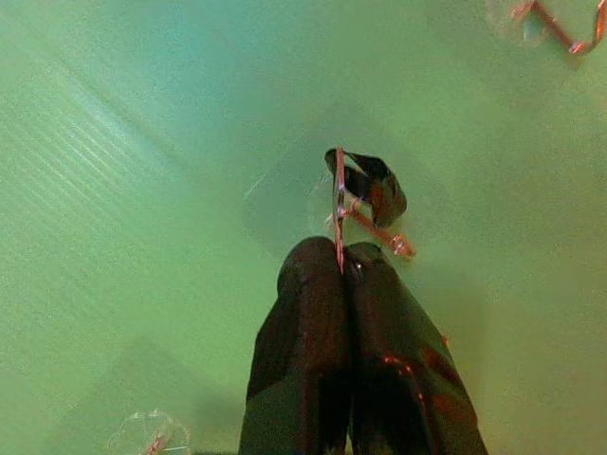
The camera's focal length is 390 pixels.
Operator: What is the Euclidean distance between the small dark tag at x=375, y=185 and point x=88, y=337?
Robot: 11.3 centimetres
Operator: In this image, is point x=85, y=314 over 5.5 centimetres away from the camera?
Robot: Yes
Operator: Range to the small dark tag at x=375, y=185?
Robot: 11.1 centimetres
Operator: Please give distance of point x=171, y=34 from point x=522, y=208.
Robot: 14.3 centimetres
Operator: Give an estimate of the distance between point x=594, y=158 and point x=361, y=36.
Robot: 10.0 centimetres
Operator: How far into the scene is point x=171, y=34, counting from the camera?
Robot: 13.6 centimetres
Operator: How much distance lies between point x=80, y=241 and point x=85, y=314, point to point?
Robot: 2.6 centimetres
